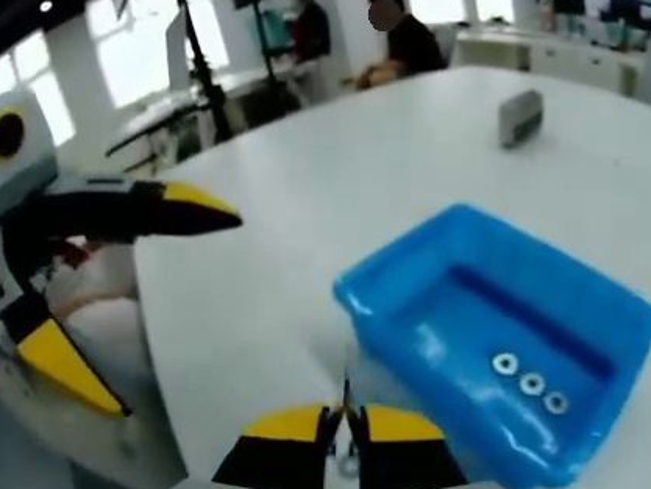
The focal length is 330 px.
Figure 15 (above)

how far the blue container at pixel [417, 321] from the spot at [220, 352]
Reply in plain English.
I get 15.0 cm.
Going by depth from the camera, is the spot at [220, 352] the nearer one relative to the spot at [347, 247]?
Yes.
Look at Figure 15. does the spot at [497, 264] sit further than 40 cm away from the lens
No.
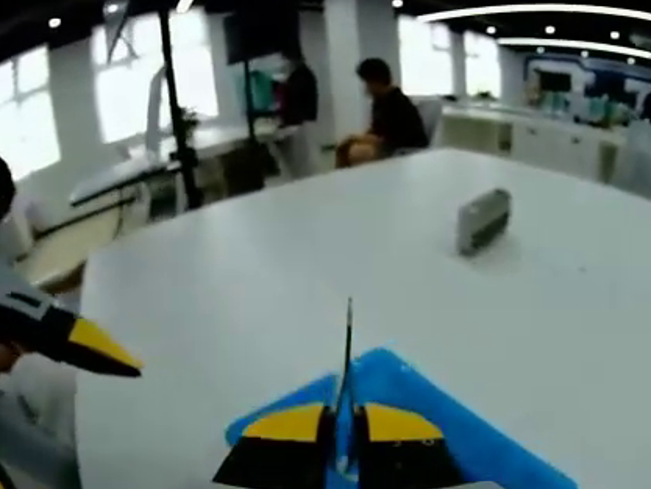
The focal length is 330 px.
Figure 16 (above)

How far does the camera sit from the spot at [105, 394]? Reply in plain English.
Maybe 24.7 cm.
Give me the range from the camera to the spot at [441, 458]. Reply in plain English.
Roughly 6.6 cm.
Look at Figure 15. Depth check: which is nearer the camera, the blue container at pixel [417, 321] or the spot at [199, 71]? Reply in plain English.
The blue container at pixel [417, 321] sits closer.
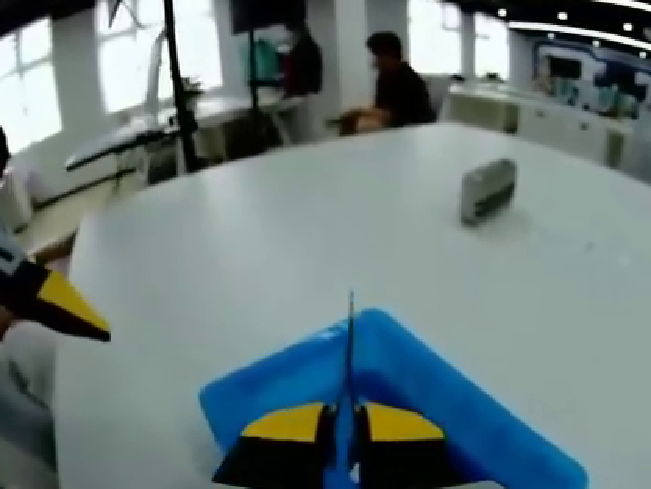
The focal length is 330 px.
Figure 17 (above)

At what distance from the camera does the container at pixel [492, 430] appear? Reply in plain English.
About 13.5 cm from the camera.
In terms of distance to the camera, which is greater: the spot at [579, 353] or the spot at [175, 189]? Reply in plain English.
Looks like the spot at [175, 189].
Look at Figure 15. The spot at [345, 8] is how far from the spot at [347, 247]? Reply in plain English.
The distance is about 409.8 cm.
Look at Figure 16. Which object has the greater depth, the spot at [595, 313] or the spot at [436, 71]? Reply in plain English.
The spot at [436, 71], by depth.
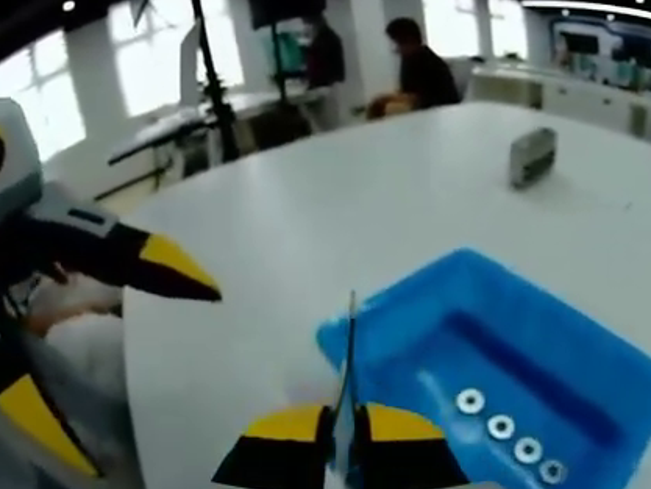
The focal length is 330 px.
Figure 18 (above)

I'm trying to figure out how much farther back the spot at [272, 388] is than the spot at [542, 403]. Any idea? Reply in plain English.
The gap is 5.5 cm.
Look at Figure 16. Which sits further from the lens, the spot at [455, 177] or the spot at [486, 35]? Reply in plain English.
The spot at [486, 35] is farther.
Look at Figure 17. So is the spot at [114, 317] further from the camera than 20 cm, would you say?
Yes.
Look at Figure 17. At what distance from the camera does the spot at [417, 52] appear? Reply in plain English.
The spot at [417, 52] sits about 414.5 cm away.
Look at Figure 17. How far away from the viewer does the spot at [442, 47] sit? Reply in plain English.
Maybe 426.5 cm.
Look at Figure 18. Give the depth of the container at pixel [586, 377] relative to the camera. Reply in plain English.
It's 13.5 cm away.
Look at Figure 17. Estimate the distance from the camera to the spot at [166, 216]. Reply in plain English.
Maybe 49.6 cm.
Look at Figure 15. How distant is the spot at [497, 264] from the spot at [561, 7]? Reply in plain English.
Straight line: 487.8 cm.
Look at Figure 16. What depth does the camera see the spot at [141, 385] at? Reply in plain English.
I'd say 26.2 cm.
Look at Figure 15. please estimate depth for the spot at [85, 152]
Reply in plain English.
Close to 328.6 cm.
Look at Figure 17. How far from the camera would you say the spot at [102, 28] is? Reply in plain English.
Depth: 266.3 cm.
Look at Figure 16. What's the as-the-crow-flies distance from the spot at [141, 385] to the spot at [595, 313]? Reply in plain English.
Approximately 48.4 cm.
